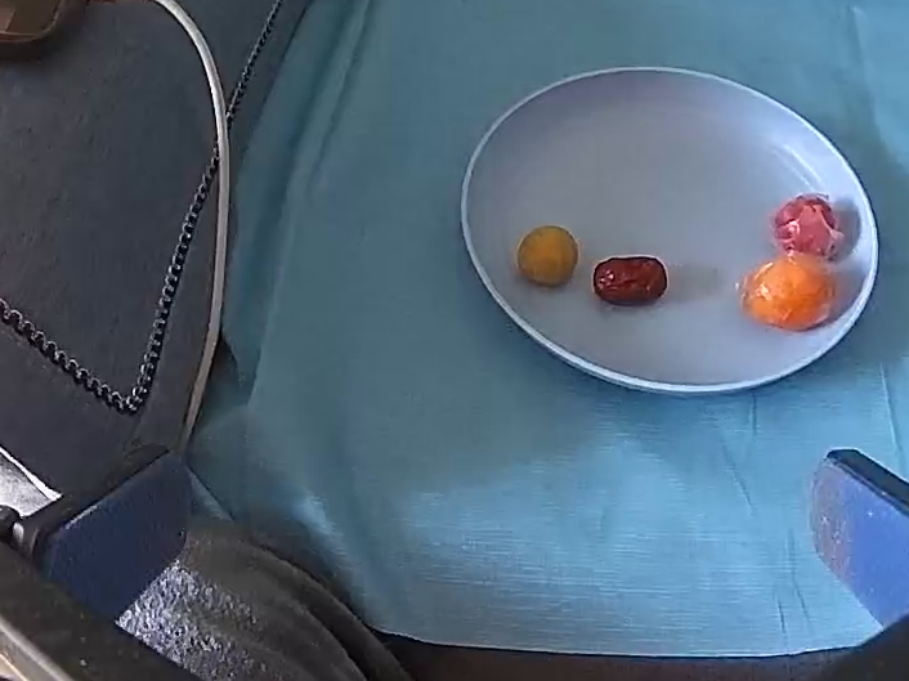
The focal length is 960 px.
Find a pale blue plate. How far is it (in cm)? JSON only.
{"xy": [670, 120], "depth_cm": 48.9}
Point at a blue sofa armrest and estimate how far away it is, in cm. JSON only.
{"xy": [84, 10], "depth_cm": 33.8}
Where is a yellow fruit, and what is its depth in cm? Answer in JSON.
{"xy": [547, 255], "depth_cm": 41.9}
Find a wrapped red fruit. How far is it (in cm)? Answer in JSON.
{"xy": [811, 225], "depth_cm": 42.5}
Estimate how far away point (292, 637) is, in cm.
29.7
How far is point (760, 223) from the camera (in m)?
0.448
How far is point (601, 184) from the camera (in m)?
0.465
